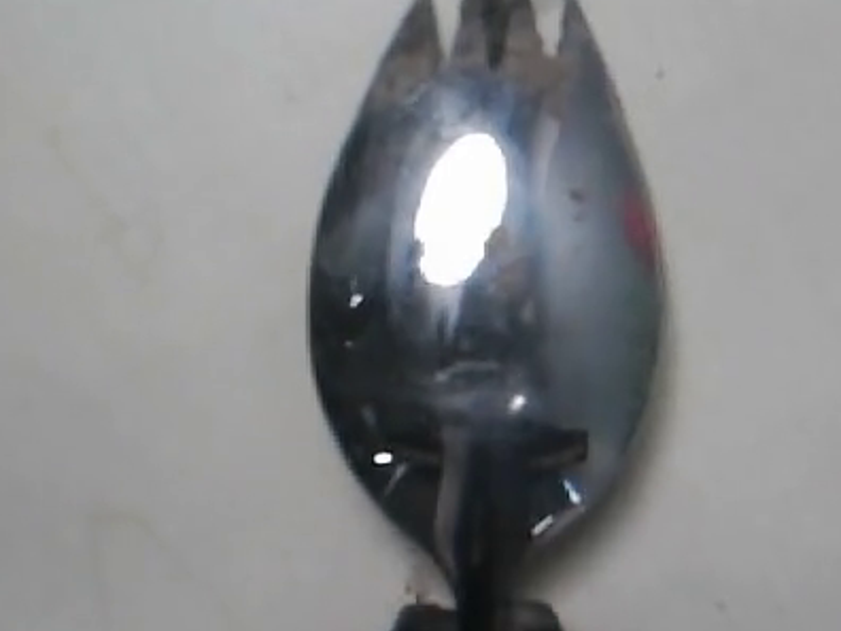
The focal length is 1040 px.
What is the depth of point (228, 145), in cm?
12.2
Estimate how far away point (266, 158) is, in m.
0.122
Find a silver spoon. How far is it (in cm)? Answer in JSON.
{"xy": [487, 270], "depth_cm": 11.4}
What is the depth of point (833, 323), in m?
0.122
